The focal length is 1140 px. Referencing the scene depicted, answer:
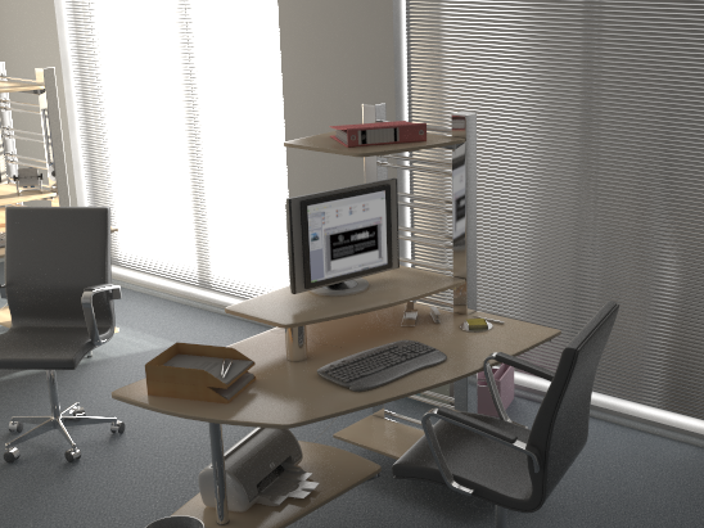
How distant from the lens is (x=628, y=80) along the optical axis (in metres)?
4.98

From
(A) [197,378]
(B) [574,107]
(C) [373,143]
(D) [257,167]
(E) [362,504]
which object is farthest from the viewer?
(D) [257,167]

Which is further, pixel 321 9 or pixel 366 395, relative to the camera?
pixel 321 9

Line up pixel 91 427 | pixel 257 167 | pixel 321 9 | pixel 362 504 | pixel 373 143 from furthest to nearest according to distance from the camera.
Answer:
pixel 257 167 > pixel 321 9 > pixel 91 427 > pixel 362 504 > pixel 373 143

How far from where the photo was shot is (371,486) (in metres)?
4.85

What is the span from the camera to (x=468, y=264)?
4660 millimetres

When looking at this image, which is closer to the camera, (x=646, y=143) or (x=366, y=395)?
(x=366, y=395)

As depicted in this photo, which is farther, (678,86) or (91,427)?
(91,427)

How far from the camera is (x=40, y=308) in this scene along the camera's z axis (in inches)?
215

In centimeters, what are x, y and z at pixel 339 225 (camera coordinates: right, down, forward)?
(-5, -15, 446)

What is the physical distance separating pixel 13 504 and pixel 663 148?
3168 millimetres

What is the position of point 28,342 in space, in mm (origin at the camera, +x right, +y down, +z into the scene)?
(-1418, 348, 5149)

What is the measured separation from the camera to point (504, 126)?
216 inches

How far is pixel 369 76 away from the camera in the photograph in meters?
5.89

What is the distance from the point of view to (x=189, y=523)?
3.94m

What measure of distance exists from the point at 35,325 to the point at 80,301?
0.86 feet

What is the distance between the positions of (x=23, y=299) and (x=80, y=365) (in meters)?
1.00

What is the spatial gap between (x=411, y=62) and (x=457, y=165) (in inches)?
53.7

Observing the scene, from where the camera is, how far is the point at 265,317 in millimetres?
4295

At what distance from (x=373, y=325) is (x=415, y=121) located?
5.17ft

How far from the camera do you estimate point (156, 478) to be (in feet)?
16.5

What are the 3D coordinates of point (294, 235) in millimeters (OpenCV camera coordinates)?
(-214, -106, 4356)

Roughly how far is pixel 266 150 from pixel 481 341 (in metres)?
2.60
